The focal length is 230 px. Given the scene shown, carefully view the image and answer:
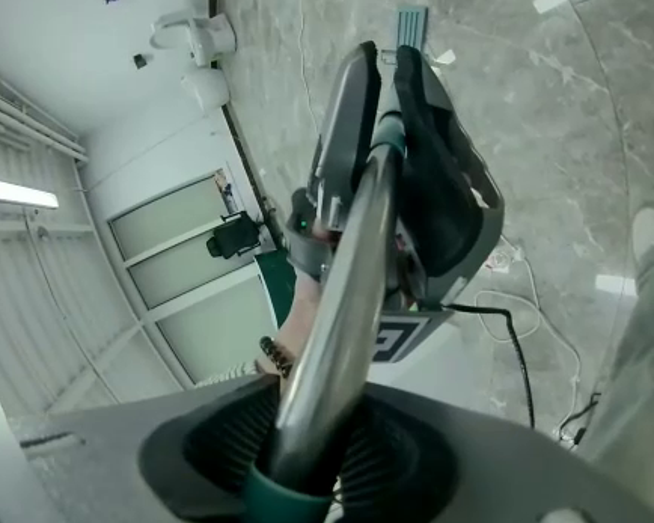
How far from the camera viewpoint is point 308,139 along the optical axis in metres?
1.469

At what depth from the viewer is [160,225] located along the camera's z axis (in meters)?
3.124

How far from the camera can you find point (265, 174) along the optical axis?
2831mm

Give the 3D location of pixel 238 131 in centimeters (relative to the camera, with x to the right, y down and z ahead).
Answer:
(-140.1, -213.5, 326.1)

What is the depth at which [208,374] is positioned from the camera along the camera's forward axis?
11.619 ft

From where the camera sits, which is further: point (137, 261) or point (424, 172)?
point (137, 261)

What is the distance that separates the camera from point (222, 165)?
11.026 ft

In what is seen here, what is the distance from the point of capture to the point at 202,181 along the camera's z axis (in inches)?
130.06

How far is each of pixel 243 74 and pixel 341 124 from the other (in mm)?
2766

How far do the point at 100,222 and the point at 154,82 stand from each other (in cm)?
240.8

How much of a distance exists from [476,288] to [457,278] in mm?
837

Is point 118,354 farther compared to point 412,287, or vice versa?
point 118,354

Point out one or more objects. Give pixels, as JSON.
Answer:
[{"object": "handle", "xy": [339, 303]}]

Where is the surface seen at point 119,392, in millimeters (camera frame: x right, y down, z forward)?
(-2577, 1675, 1950)

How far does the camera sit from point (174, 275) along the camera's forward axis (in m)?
3.280

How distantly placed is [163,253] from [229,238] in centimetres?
121.7

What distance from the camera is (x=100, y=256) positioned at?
259.2cm
